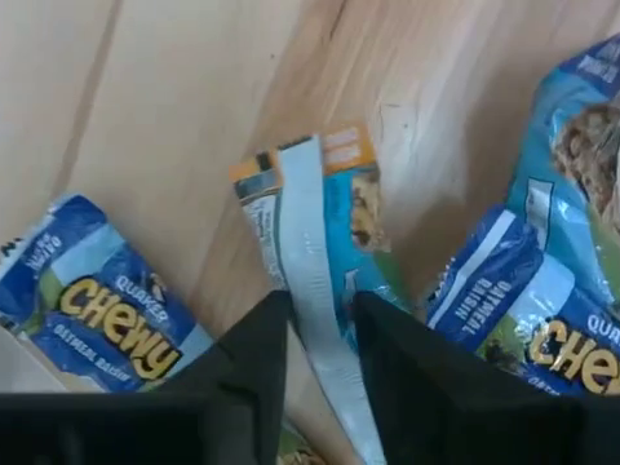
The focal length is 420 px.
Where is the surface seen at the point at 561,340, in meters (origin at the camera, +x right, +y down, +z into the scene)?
(0.056, 0.024, 0.097)

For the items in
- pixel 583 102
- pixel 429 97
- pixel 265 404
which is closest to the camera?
pixel 265 404

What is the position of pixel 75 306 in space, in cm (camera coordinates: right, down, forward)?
(-6.0, 1.9, 10.3)

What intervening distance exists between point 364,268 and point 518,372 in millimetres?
42

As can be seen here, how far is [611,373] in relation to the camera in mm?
97

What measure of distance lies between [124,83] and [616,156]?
0.12 meters

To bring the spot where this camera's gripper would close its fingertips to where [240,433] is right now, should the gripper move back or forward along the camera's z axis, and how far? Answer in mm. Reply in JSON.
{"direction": "back", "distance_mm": 62}

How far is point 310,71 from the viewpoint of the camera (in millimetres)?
115

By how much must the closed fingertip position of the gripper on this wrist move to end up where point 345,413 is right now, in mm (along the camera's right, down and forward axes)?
(6, 29, 3)

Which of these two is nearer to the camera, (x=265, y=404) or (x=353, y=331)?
(x=265, y=404)

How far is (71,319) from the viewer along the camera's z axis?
0.336 ft

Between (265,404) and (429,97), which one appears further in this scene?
(429,97)

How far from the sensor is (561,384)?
0.318 feet

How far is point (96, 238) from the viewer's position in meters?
0.11

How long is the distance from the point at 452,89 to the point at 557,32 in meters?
0.03

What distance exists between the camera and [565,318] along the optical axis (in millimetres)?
98

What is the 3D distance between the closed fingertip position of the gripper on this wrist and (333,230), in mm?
23

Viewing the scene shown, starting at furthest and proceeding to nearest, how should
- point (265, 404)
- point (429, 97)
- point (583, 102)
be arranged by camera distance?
point (429, 97)
point (583, 102)
point (265, 404)

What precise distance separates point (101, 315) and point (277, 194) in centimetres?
5.6

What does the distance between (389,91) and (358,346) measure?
6.9cm

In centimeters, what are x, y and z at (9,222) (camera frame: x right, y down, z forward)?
(-8.9, -0.3, 11.7)

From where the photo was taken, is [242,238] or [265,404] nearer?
[265,404]

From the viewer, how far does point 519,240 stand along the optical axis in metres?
0.10

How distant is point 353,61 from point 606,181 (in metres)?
0.07

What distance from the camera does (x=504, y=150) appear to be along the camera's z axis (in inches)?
4.83

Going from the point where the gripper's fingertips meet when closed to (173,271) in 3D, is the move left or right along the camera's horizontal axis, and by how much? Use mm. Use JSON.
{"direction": "left", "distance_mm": 44}

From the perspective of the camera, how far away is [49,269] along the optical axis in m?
0.10
